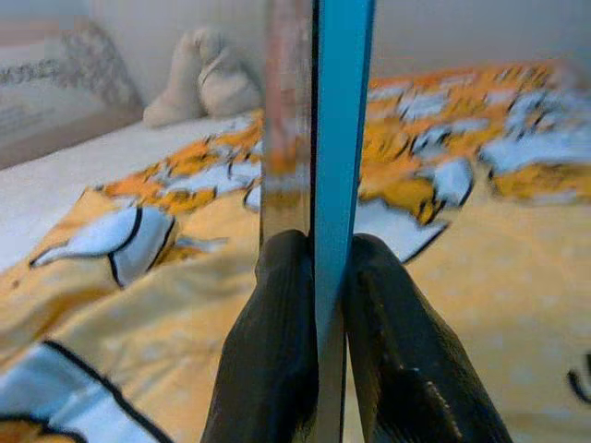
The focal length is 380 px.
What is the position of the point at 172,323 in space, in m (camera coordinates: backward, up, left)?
(-0.304, -0.087, 0.102)

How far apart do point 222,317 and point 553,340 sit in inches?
9.25

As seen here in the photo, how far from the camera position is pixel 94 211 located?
0.583 m

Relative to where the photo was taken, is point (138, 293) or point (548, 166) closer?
point (138, 293)

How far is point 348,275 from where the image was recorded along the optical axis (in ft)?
0.269

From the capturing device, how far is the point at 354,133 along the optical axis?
0.075m

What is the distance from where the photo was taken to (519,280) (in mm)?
282

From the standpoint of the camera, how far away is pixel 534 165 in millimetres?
448

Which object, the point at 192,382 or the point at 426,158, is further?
the point at 426,158

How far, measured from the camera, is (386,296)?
7.0cm

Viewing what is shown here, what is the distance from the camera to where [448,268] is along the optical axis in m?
0.308

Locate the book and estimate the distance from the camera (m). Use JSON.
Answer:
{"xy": [322, 139], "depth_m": 0.075}

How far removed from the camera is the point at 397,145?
0.621 meters

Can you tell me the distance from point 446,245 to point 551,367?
134 millimetres

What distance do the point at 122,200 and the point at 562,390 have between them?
669mm

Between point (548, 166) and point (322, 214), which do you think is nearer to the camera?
point (322, 214)

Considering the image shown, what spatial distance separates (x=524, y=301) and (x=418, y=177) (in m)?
0.212

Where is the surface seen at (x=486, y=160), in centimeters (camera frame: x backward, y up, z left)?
(-47.8, 7.3, -24.5)
